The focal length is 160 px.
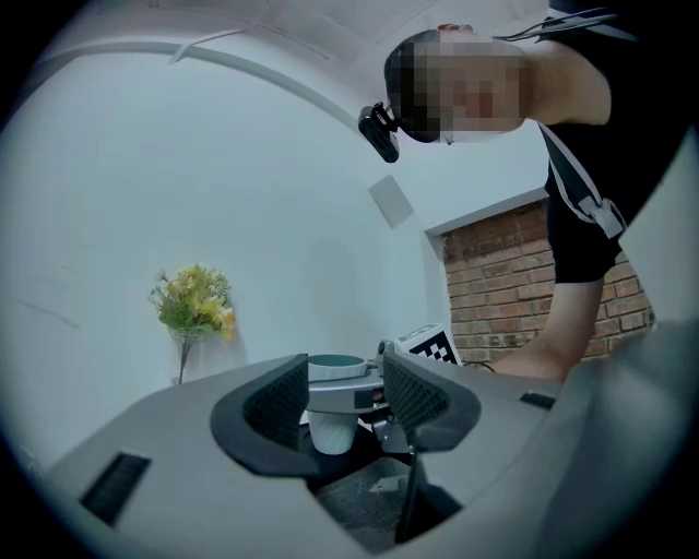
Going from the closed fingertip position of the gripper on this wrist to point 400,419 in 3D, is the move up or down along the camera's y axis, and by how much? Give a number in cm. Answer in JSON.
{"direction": "down", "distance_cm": 2.8}

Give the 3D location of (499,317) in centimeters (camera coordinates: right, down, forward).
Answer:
(61.2, 15.7, 52.2)

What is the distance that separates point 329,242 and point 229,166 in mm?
395

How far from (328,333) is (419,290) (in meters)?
0.398

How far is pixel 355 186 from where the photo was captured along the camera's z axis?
69.7 cm

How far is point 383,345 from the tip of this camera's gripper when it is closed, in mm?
134

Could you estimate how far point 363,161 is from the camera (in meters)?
0.781

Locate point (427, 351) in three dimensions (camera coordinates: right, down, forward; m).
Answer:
(0.086, 0.079, 0.161)

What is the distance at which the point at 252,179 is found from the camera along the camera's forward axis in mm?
406

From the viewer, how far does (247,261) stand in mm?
377

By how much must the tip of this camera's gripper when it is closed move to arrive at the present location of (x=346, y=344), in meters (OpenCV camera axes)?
(-0.015, 0.168, 0.419)

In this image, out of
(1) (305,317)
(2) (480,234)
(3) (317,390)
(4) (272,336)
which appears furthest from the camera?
(2) (480,234)

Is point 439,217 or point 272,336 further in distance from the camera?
point 439,217

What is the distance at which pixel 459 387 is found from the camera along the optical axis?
49 millimetres

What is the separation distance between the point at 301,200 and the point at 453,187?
0.658 meters

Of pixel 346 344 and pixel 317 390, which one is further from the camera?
pixel 346 344

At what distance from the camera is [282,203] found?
1.514ft

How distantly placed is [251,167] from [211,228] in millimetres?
235

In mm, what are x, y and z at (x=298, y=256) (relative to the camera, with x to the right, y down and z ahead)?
(-148, -67, 473)

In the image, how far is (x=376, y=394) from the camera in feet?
0.484

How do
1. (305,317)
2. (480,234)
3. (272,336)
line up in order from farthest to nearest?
(480,234) → (305,317) → (272,336)

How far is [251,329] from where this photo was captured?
0.359 metres

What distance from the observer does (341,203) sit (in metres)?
0.620

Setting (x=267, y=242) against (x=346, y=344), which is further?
(x=346, y=344)

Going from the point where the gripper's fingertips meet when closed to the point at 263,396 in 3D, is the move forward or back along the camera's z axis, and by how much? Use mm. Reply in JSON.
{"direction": "back", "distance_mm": 61}

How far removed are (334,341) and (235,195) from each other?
519 millimetres

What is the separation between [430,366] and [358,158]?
967mm
